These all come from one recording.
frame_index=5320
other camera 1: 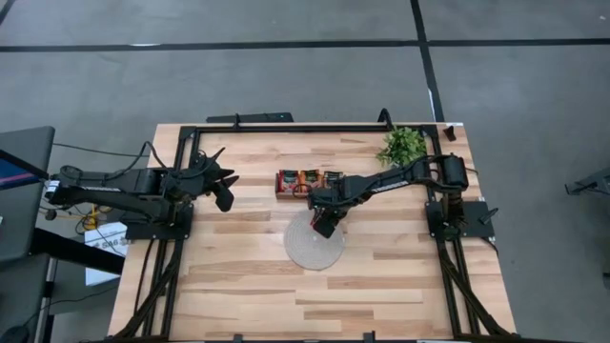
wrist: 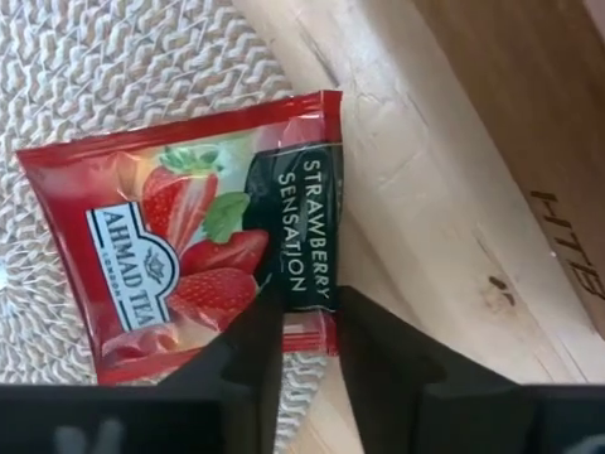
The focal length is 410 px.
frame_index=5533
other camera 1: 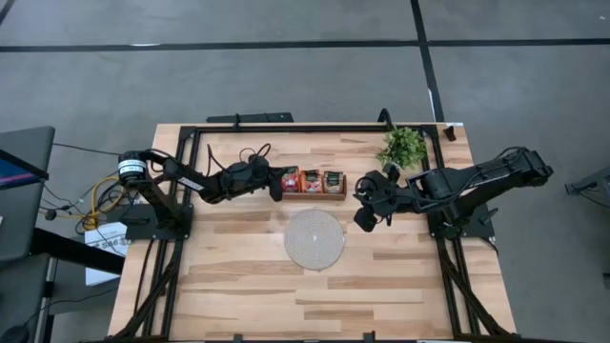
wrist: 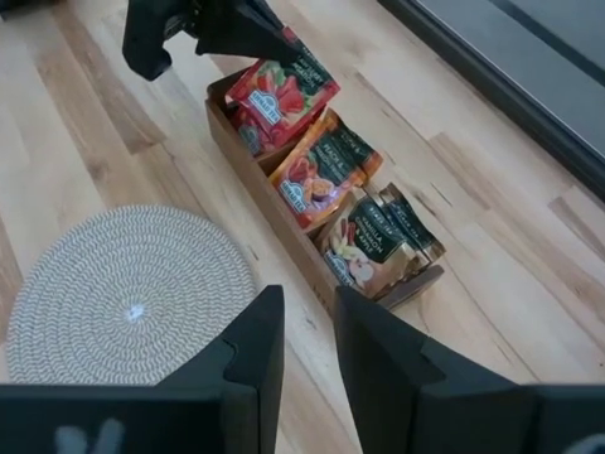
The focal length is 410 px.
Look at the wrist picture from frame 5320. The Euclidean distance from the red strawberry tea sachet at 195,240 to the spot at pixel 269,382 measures 4 cm.
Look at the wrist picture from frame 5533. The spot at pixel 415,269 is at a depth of 29 cm.
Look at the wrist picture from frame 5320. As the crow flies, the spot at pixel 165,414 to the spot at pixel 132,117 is 8 cm.
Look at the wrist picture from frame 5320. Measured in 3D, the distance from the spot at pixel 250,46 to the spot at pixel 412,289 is 8 cm.
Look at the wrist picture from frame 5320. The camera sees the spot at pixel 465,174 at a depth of 11 cm.
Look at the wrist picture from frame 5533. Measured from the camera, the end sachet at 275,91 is 35 cm away.
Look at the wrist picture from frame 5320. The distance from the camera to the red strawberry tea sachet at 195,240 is 10 cm.
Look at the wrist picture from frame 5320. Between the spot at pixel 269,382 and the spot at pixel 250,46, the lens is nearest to the spot at pixel 269,382.
